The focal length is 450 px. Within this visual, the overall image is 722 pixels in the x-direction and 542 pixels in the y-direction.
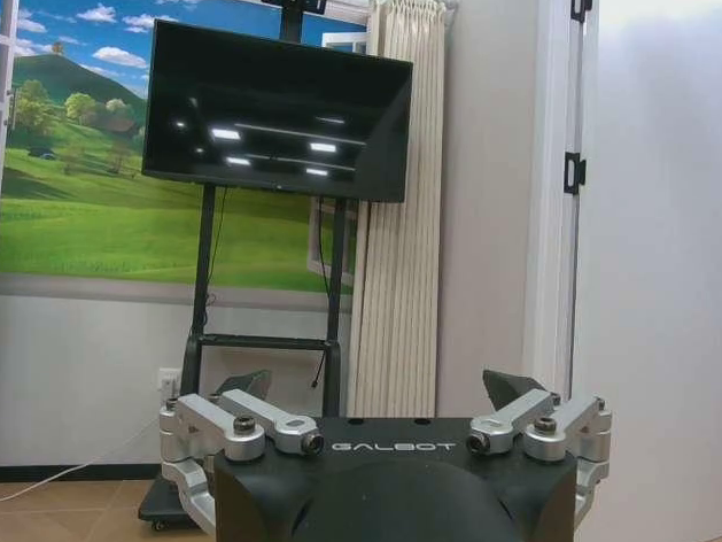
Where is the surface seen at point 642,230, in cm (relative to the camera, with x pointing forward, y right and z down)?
(139.4, 87.5, -12.7)

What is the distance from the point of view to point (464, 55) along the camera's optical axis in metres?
1.84

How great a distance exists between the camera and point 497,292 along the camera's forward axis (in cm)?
151.4

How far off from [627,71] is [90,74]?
6.225ft

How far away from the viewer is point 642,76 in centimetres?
140.9

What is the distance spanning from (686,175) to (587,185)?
402 mm

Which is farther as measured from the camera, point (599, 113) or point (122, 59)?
point (122, 59)

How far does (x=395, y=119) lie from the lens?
5.655 ft

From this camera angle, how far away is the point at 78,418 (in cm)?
166.9

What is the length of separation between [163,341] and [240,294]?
1.140 feet

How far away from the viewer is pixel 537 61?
4.513ft

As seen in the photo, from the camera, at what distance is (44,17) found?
1667 millimetres

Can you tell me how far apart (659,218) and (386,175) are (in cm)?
91.9

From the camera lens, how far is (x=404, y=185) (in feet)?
5.66

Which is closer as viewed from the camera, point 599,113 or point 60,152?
point 599,113

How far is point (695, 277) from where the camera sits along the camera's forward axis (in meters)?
1.45

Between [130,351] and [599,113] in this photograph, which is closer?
[599,113]

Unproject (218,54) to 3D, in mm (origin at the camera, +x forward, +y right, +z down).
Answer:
(1594, -509, -774)

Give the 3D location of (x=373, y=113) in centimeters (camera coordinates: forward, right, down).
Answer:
(170.6, 4.7, -59.9)

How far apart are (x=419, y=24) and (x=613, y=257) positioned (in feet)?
4.14

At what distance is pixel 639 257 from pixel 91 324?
1935 millimetres
